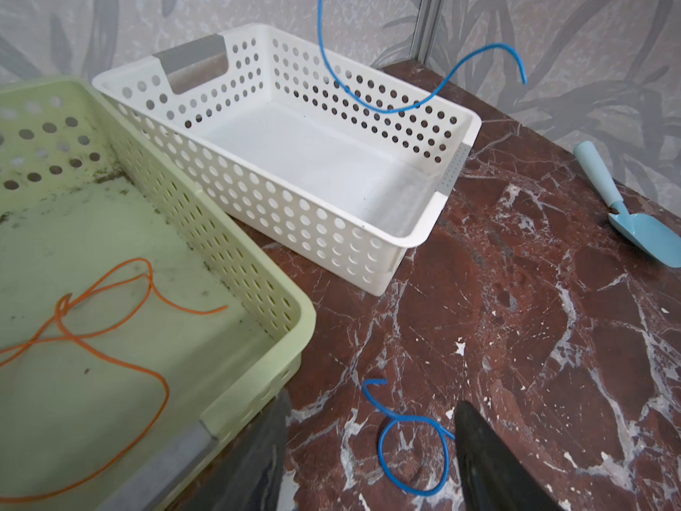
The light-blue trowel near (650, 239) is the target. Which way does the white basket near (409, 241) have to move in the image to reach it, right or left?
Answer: Right.
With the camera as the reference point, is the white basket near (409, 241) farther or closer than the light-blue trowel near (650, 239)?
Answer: Closer.
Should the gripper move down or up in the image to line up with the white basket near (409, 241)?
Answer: Up.
